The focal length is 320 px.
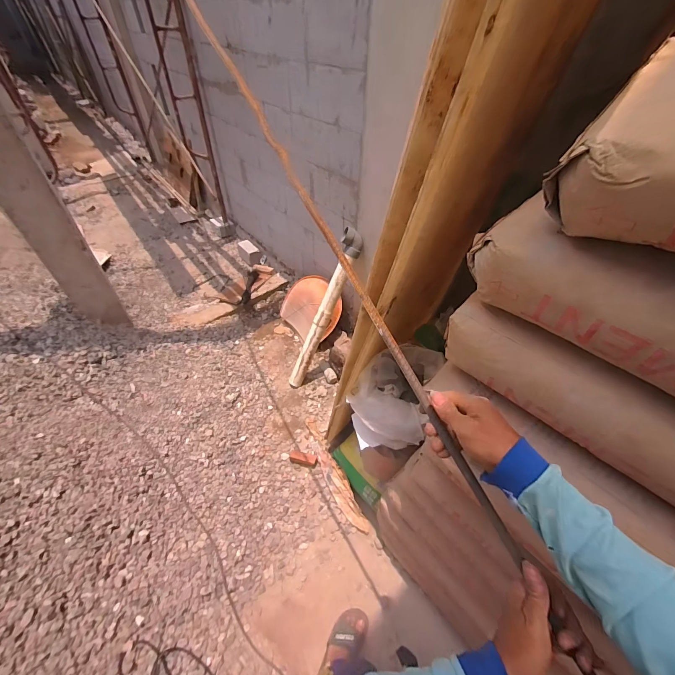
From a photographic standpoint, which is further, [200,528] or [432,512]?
[200,528]

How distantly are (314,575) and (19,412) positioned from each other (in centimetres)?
131.7

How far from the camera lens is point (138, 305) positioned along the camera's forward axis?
2.424 metres

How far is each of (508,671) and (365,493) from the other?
1.080m

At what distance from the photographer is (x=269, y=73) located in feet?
5.516

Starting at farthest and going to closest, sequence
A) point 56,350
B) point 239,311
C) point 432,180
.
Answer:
point 239,311 → point 56,350 → point 432,180

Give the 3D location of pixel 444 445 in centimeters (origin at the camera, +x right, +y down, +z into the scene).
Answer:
(14.1, 14.2, 42.5)

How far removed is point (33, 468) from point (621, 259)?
5.490ft

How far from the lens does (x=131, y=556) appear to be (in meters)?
1.107

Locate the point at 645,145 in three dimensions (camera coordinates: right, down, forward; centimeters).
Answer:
(24.7, -15.4, 25.8)

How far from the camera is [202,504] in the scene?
1.318 metres

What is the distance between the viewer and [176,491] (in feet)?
4.330

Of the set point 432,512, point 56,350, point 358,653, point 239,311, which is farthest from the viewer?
point 239,311

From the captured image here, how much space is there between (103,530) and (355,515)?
3.054ft

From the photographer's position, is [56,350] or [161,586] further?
[56,350]

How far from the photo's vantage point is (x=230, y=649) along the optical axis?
1.055 metres

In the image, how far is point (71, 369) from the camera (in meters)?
1.497

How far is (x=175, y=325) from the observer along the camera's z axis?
228.6 centimetres

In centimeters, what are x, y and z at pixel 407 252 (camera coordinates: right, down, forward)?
(12.9, -15.8, 59.5)

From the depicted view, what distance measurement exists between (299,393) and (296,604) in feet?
3.128

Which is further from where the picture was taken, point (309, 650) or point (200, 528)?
point (200, 528)

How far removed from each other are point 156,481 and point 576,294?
5.001 feet

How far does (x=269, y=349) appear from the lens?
7.082 ft
